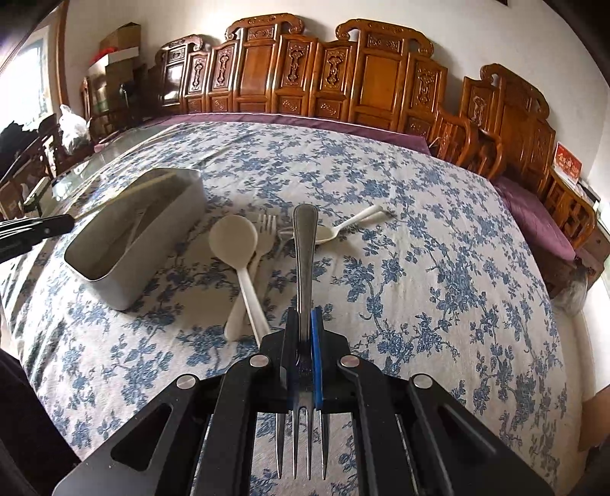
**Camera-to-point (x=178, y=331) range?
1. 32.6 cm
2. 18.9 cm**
2

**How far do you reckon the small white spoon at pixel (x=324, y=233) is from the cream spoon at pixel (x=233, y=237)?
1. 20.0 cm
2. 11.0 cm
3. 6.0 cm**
2

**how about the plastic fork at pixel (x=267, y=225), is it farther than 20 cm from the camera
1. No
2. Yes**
2

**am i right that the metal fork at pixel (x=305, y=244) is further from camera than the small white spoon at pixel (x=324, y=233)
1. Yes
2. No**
2

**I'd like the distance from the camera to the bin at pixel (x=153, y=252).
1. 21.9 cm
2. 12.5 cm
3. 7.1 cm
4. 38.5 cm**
1

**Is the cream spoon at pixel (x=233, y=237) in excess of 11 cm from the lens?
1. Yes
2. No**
1

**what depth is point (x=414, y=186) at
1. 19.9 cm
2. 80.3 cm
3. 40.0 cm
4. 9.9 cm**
3

